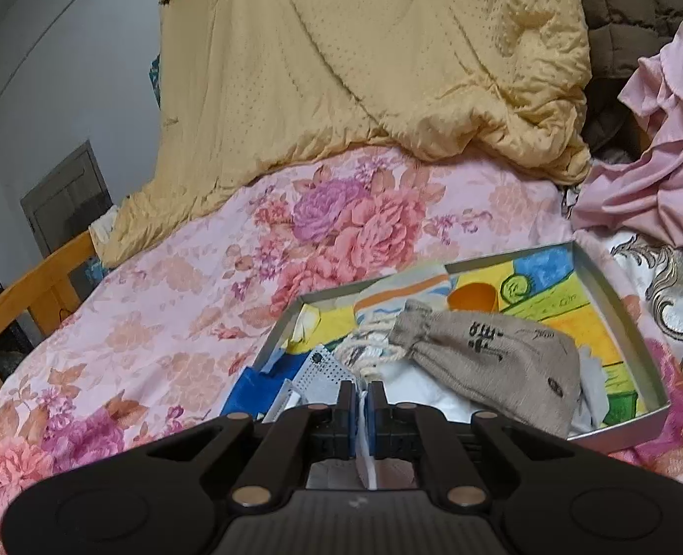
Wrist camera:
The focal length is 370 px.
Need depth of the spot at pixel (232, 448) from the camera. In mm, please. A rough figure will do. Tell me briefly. Around 74 mm.
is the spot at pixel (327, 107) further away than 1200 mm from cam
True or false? false
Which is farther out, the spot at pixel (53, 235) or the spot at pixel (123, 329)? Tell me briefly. Probably the spot at pixel (53, 235).
